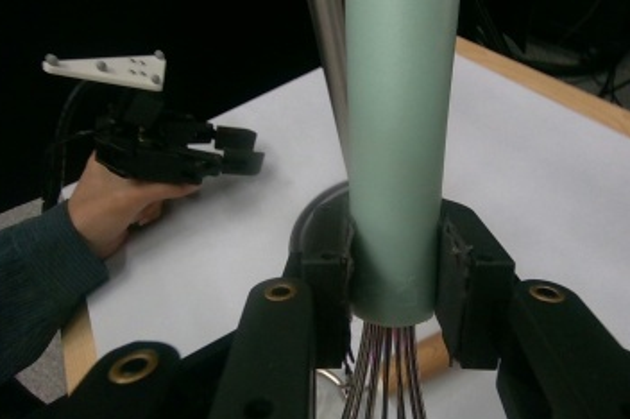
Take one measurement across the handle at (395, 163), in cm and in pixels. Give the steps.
Actual size ≈ 2.2 cm
Endpoints: (349, 163), (442, 163)
Apparent size = 442 - 349 = 93 px
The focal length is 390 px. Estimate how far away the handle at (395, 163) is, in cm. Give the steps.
Distance = focal length · actual size / apparent size = 390 · 2.2 / 93 = 9.2 cm
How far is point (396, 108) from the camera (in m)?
0.08
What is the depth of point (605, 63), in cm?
148.0
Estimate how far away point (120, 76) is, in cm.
28.2
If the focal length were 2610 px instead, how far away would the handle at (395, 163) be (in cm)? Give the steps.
Distance = focal length · actual size / apparent size = 2610 · 2.2 / 93 = 61.7 cm
